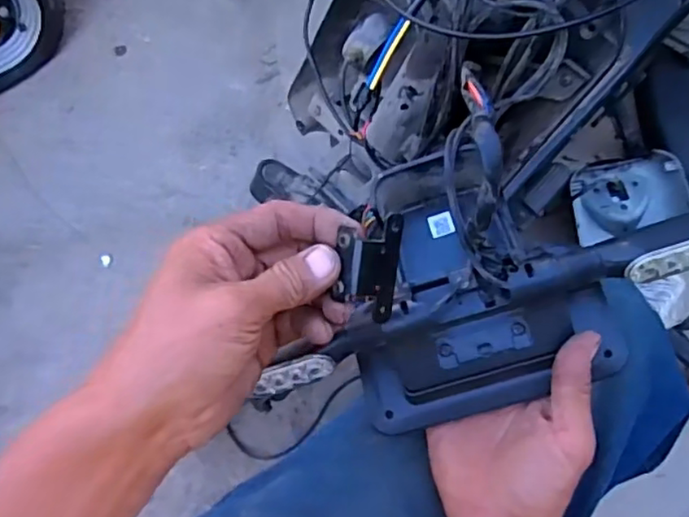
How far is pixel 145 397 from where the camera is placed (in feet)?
0.922

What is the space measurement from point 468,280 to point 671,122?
0.987 meters

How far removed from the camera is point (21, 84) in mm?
1218

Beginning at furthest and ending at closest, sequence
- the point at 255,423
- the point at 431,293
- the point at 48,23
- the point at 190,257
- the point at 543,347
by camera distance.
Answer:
1. the point at 48,23
2. the point at 255,423
3. the point at 431,293
4. the point at 543,347
5. the point at 190,257

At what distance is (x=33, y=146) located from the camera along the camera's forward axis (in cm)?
118.4

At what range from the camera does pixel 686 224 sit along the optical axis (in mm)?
344

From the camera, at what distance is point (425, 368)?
0.372 meters

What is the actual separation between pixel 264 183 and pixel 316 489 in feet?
1.077

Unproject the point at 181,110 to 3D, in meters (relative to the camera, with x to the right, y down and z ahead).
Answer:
(-0.306, -0.279, 1.217)

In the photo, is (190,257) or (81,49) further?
(81,49)

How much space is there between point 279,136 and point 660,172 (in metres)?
0.680

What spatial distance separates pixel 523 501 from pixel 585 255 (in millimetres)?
141

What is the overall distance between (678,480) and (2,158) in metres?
1.265

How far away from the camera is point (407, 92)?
18.97 inches

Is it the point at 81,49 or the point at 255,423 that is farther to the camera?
the point at 81,49

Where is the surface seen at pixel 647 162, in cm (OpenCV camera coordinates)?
(49.8, -15.6, 102.2)

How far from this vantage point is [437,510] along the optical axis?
1.253ft

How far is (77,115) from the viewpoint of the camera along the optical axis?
3.941ft

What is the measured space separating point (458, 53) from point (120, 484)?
12.55 inches

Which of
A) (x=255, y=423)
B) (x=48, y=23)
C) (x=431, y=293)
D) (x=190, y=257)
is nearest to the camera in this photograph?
(x=190, y=257)

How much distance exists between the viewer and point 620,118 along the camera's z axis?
3.631 ft

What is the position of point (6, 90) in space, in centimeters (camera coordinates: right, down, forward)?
(-62.9, -31.3, 121.4)
